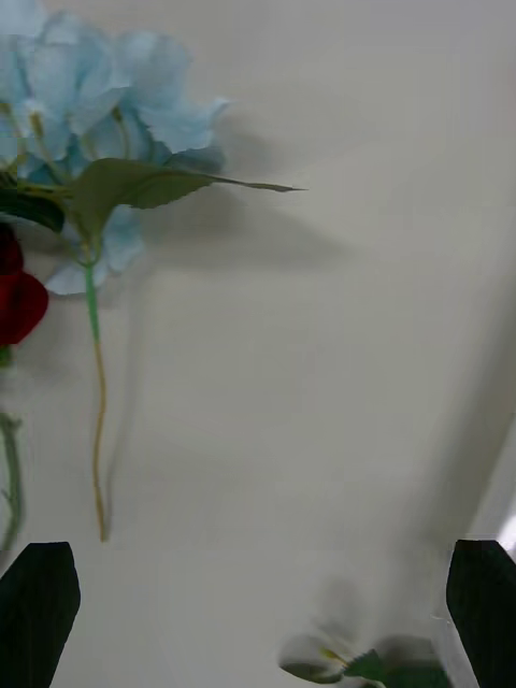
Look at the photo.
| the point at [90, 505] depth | 30 cm |
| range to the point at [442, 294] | 23 cm |
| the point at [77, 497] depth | 30 cm |
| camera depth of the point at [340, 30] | 21 cm |
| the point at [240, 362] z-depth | 26 cm |
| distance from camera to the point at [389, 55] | 21 cm |
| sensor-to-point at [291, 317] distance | 25 cm |
